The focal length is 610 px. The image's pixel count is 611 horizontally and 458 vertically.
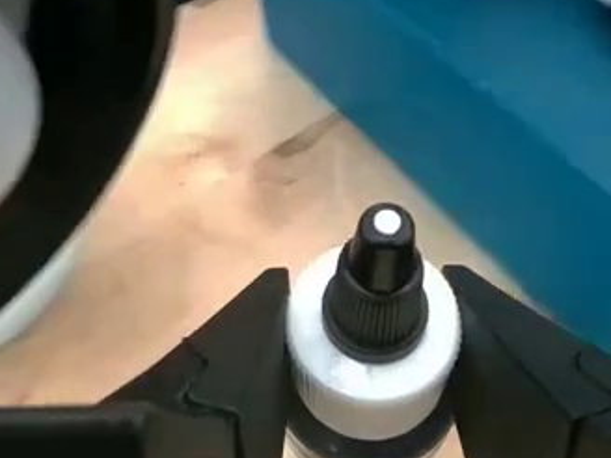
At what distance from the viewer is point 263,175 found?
0.748 ft

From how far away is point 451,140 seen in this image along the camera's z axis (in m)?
0.189

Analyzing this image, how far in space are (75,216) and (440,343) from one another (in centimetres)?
11.0

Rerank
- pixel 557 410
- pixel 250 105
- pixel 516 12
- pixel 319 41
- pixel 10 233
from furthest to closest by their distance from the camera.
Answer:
pixel 516 12 → pixel 250 105 → pixel 319 41 → pixel 10 233 → pixel 557 410

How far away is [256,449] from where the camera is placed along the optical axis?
7.4cm

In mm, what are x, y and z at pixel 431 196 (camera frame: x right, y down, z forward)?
(46, -12, 222)

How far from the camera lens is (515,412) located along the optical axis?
75 millimetres

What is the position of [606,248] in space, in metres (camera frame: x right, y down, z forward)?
(0.079, 0.005, 0.157)

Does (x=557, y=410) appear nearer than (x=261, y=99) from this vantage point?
Yes

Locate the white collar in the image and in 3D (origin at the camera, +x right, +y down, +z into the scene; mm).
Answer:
(313, 347), at (1, 17, 87)

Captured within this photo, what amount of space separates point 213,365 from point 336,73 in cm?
17.7

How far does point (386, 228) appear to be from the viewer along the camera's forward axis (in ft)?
0.246

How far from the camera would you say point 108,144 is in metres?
0.159

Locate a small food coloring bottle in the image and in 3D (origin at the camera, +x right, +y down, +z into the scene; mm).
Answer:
(373, 280), at (9, 6, 78)

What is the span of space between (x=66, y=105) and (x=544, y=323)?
12.2 cm

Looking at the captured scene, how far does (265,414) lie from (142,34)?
0.316ft

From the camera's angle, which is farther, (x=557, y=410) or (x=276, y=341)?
(x=276, y=341)

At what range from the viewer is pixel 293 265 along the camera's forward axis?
0.209m

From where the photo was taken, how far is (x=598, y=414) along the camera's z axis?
59 millimetres
